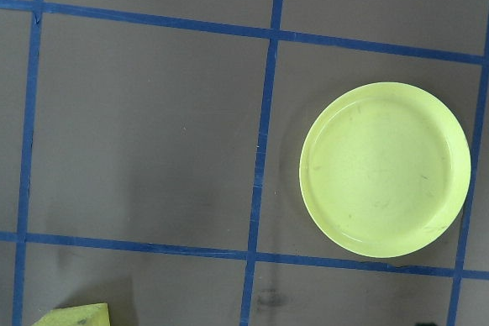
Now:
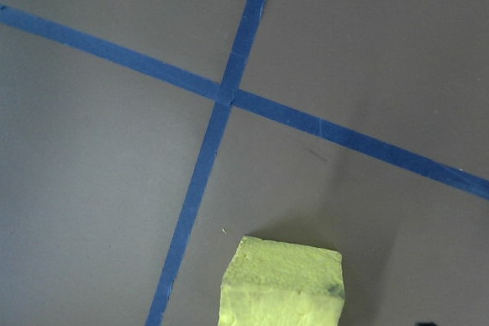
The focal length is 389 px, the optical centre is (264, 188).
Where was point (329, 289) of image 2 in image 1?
[78, 321]
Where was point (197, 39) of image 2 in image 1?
out of view
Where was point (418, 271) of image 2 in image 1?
[150, 300]
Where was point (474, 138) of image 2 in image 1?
[150, 227]
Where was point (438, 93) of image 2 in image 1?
[125, 211]
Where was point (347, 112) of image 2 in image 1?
[85, 230]
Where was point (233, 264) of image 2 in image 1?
[34, 324]
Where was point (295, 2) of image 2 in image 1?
[43, 186]
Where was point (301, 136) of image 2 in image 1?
[66, 248]
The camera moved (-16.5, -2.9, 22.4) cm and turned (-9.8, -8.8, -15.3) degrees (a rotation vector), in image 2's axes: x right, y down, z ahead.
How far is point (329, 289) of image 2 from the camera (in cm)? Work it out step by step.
Match in image 1: (78, 321)
Lens distortion: small
Without the rotation = (78, 321) rotated by (9.8, 8.8, 15.3) degrees = (134, 204)
Disparity in x = 134 - 329 = -195 px
Pixels from centre = 134 - 264 = -130 px
Depth = (focal length * move right - pixels from centre * move ahead) / disparity = (389 * (-16.5) - (-130) * 22.4) / (-195) = (-6418.5 - (-2912)) / (-195) = -3506.5 / (-195) = 18.0 cm
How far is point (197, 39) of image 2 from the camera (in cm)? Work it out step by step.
Match in image 1: out of view, so can't triangulate
Depth ~ 21.2 cm
